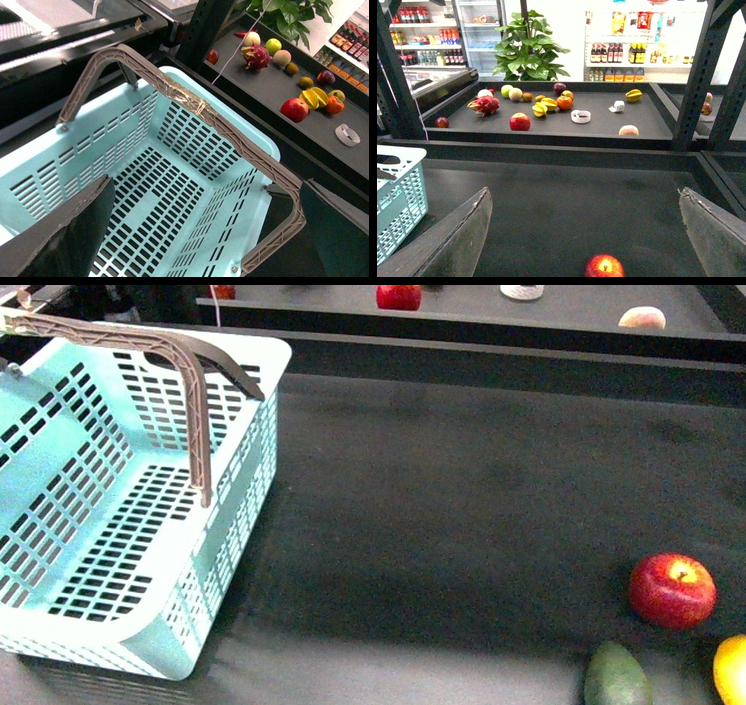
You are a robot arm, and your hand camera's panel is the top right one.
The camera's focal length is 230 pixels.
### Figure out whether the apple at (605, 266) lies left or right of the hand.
Right

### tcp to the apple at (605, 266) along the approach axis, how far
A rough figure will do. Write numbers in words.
One hundred eighty-six millimetres

